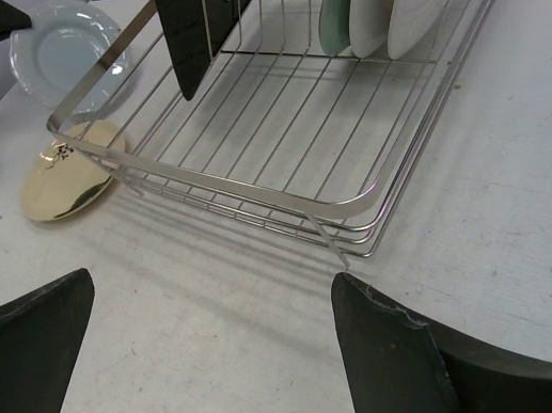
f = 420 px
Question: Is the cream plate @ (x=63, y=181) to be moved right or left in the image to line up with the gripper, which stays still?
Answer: right

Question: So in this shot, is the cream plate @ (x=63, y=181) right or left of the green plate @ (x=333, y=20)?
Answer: left

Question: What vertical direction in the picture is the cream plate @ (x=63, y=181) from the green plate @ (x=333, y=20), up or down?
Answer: down

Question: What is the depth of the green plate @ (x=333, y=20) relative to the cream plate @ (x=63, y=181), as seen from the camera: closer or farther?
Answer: closer

